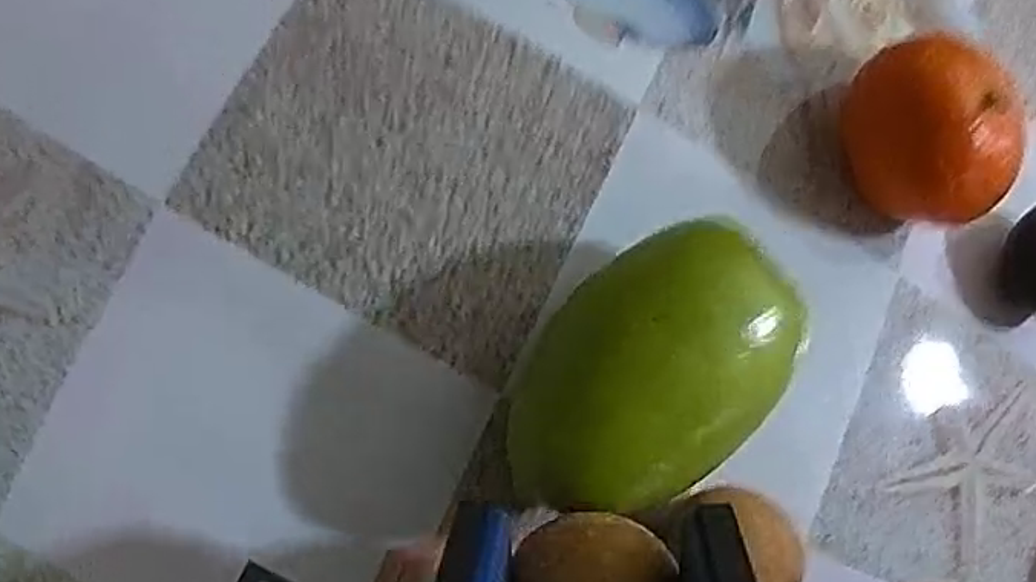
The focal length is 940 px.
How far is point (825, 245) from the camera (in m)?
0.187
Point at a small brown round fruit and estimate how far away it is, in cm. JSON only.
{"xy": [587, 581], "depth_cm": 11.7}
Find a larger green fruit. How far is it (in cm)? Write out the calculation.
Location: (664, 360)
Opposite edges: (521, 491), (771, 263)
Span in pixels = √((771 - 521)² + (491 - 263)²) = 338 px
Physical span ≈ 5.2 cm
Distance = focal length × physical span / span in pixels = 940 × 5.2 / 338 = 14.5 cm
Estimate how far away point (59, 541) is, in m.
0.129
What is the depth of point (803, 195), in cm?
18.8
